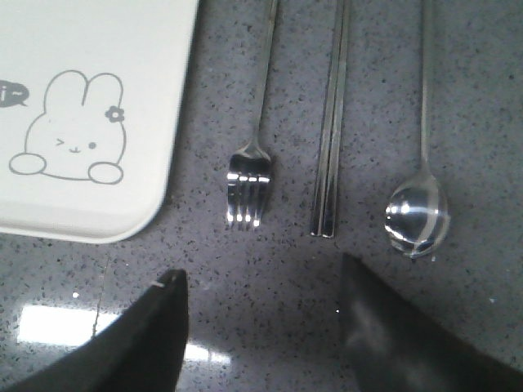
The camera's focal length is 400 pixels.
does the gripper's pointing line pass within 0.046 m of the spoon
Reply YES or NO. NO
if the hand moves 0.2 m straight ahead, does it still fall short of the spoon
Reply YES or NO. NO
